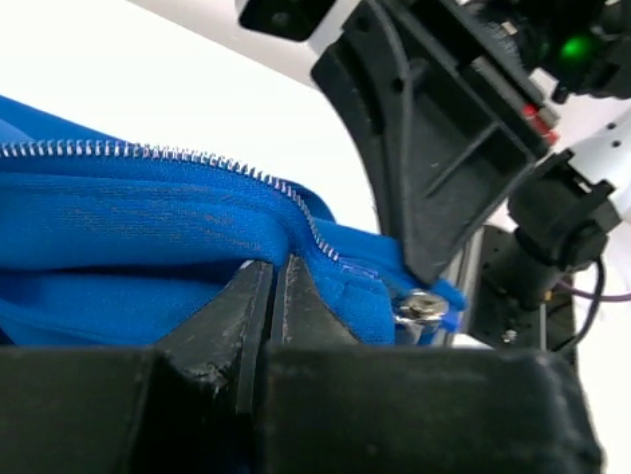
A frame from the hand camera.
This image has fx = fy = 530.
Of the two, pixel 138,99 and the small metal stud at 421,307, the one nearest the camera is the small metal stud at 421,307.
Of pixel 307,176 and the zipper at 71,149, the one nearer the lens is the zipper at 71,149.
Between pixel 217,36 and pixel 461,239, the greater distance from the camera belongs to pixel 217,36.
